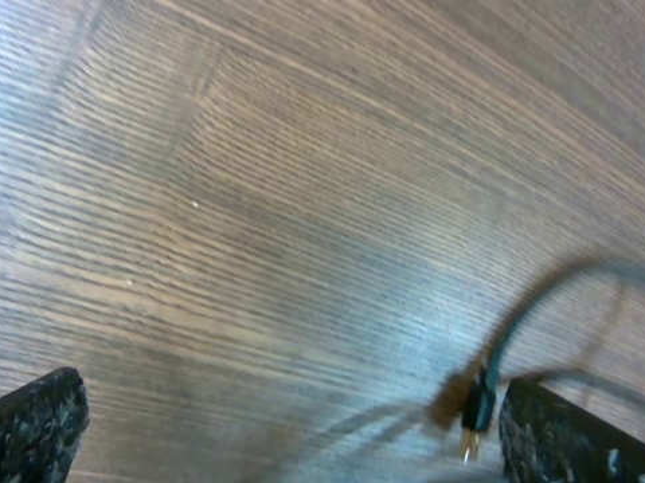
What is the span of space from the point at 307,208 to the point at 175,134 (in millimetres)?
52

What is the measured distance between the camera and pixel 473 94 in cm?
18.2

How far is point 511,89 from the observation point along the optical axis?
190mm

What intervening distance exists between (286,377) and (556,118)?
6.47 inches

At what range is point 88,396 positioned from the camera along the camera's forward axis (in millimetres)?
135

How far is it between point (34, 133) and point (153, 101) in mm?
36

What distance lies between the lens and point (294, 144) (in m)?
0.154

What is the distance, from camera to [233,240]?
0.149m

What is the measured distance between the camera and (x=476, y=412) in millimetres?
199

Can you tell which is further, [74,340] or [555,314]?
[555,314]

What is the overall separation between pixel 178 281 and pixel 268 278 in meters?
0.031

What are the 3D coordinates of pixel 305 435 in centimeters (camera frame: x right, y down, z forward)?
(-0.7, 7.5, 16.8)

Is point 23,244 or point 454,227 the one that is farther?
point 454,227

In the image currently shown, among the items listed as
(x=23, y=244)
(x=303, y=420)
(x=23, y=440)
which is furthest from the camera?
(x=303, y=420)

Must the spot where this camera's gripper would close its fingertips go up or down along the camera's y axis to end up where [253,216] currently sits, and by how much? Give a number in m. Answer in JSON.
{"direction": "up", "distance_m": 0.043}

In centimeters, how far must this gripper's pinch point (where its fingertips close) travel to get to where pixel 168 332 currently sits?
6.7

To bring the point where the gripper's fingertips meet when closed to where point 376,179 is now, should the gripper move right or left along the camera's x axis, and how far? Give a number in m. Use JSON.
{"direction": "right", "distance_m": 0.027}

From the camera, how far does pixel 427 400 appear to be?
18.9cm

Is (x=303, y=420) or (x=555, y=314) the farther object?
(x=555, y=314)

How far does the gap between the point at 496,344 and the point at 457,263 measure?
45mm

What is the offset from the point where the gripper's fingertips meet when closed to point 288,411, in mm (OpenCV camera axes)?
(-7, 30, 69)

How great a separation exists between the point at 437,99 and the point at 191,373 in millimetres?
139

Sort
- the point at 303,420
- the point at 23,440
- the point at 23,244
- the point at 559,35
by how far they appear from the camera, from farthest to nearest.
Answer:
the point at 559,35
the point at 303,420
the point at 23,244
the point at 23,440

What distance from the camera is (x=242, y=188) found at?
0.487 feet

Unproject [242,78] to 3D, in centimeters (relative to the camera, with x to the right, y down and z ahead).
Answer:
(-2.7, -5.5, 14.5)

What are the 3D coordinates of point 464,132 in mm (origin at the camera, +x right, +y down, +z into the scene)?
(58, -45, 182)

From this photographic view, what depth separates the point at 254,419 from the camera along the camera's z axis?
159 millimetres
